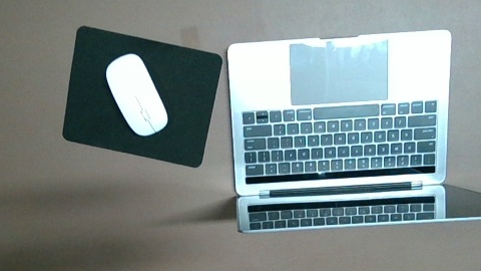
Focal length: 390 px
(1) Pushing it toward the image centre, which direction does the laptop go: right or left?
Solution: Left
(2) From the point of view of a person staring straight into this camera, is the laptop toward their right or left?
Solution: Left
